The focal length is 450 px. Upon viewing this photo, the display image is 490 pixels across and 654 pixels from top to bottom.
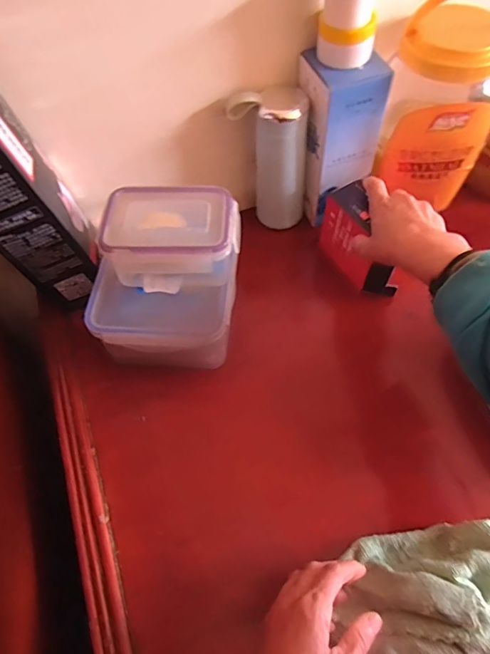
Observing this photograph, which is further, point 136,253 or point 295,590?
point 136,253

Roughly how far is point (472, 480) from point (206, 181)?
49.0cm

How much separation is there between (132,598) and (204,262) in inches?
12.19

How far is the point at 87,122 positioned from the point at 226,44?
173 mm

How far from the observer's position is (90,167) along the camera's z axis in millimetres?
513

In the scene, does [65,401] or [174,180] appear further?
[174,180]

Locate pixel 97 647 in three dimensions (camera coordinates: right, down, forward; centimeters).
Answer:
(-12.3, 26.9, 37.8)

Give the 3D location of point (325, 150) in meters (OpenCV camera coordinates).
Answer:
(0.091, -0.200, 0.510)

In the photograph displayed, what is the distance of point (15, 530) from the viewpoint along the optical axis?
0.425m

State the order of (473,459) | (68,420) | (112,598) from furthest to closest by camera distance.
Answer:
(473,459), (68,420), (112,598)

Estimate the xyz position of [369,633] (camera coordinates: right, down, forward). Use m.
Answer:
(0.094, 0.230, 0.337)

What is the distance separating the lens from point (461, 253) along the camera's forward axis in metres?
0.368

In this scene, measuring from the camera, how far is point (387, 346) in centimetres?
60.3

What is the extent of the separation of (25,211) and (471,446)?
550mm

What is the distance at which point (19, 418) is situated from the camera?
506mm

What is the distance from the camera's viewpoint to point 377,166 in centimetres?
55.4

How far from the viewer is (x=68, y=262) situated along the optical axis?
0.478 meters

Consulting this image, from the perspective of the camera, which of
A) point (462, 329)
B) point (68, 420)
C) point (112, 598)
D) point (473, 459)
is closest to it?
point (462, 329)

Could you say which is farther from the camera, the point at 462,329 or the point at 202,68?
the point at 202,68

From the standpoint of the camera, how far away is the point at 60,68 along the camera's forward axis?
452 mm

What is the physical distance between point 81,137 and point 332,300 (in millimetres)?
372

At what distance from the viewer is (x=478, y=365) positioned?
0.326 meters

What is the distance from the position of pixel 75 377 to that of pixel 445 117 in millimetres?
496
